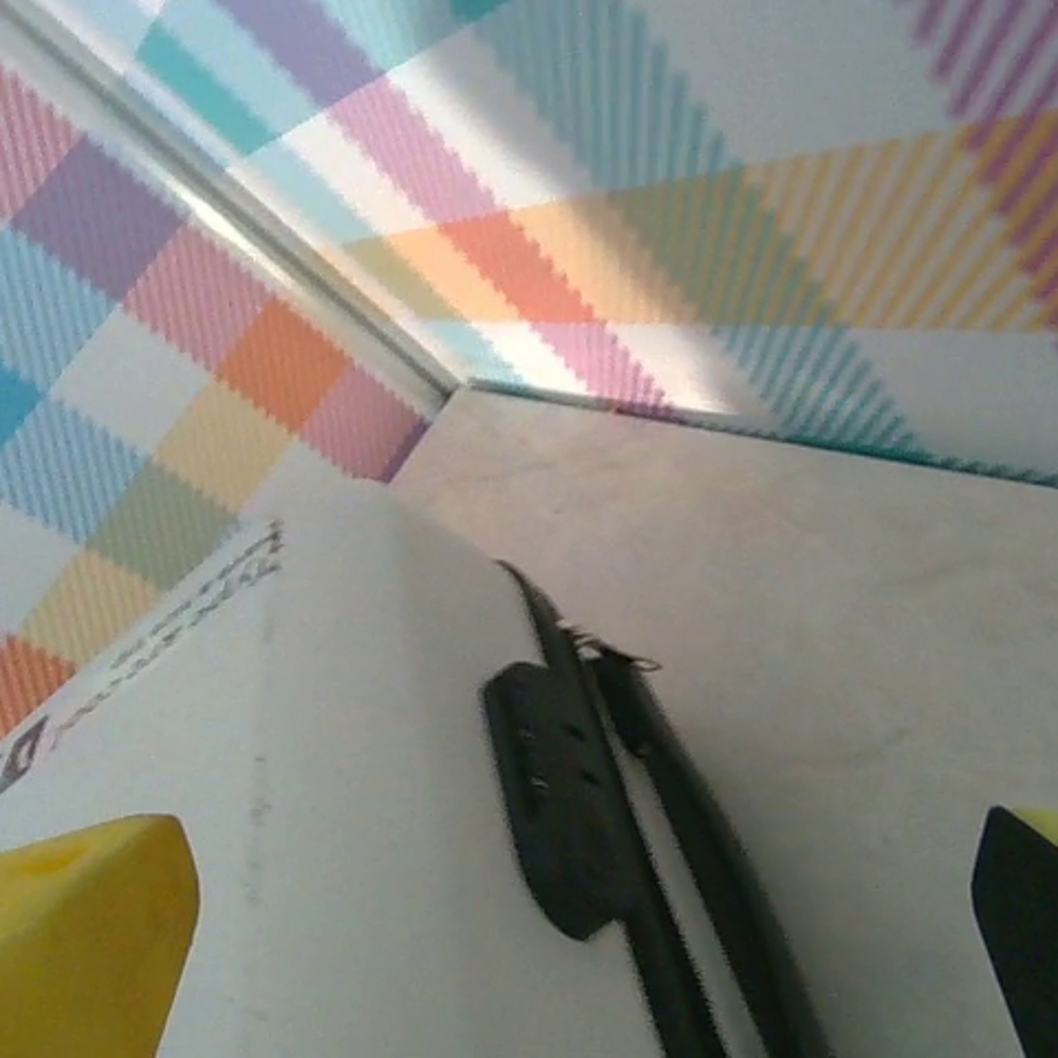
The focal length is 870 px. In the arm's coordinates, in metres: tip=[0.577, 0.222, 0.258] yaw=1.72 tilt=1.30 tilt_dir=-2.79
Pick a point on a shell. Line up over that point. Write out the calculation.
Shell: at (318, 836)
Spot straight below the gripper: below the picture
Error right in the picture ≈ -0.095 m
Error up in the picture ≈ 0.042 m
Picture right, in the arm's axes = (cos(yaw), sin(yaw)) = (cos(1.72), sin(1.72)) = (-0.149, 0.989)
Picture up, in the arm's axes = (-sin(yaw), cos(yaw)) = (-0.989, -0.149)
Move = error right · picture right + error up · picture up = -0.095 · (-0.149, 0.989) + 0.042 · (-0.989, -0.149) = (-0.027, -0.100) m
New position = tip + move = (0.577, 0.222) + (-0.027, -0.100) = (0.550, 0.122) m
Length of the move = √((-0.027)² + (-0.100)²) = 0.104 m
Lined up to begin with (within 0.02 m)? 0.104 ≥ 0.02, so no
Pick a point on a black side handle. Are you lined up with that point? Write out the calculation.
Black side handle: at (549, 805)
Spot straight below the gripper: below the picture
Error right in the picture ≈ -0.071 m
Error up in the picture ≈ 0.061 m
Picture right, in the arm's axes = (cos(yaw), sin(yaw)) = (cos(1.72), sin(1.72)) = (-0.149, 0.989)
Picture up, in the arm's axes = (-sin(yaw), cos(yaw)) = (-0.989, -0.149)
Move = error right · picture right + error up · picture up = -0.071 · (-0.149, 0.989) + 0.061 · (-0.989, -0.149) = (-0.050, -0.079) m
New position = tip + move = (0.577, 0.222) + (-0.050, -0.079) = (0.527, 0.143) m
Length of the move = √((-0.050)² + (-0.079)²) = 0.093 m
Lined up (within 0.02 m)? 0.093 ≥ 0.02, so no
